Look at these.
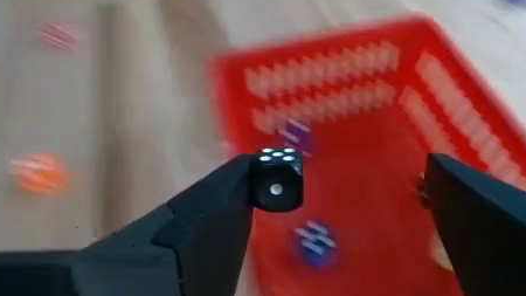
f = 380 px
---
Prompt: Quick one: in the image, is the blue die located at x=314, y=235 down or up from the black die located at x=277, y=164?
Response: down

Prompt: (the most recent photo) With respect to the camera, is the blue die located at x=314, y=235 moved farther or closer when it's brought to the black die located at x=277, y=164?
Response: closer

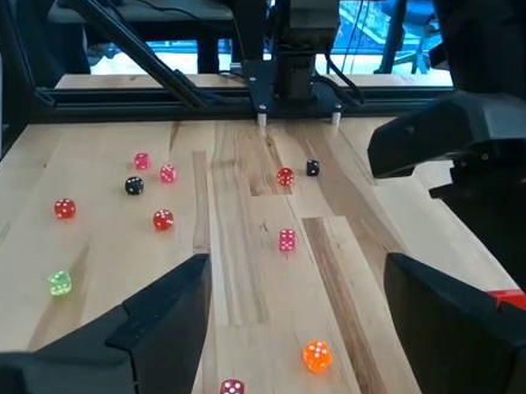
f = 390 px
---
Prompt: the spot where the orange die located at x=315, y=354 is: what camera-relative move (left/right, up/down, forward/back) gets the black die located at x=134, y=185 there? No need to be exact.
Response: right: 16 centimeters, down: 11 centimeters, back: 14 centimeters

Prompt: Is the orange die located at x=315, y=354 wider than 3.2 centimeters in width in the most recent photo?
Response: nope

